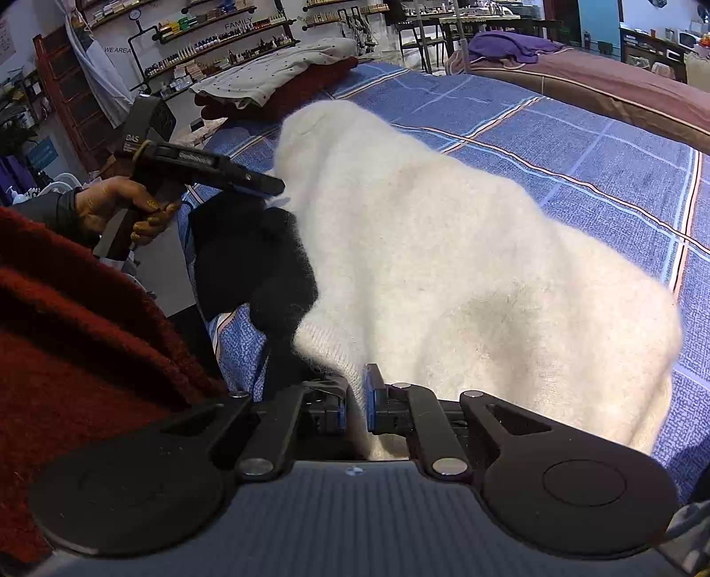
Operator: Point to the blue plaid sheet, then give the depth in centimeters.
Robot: (x=577, y=146), 34 cm
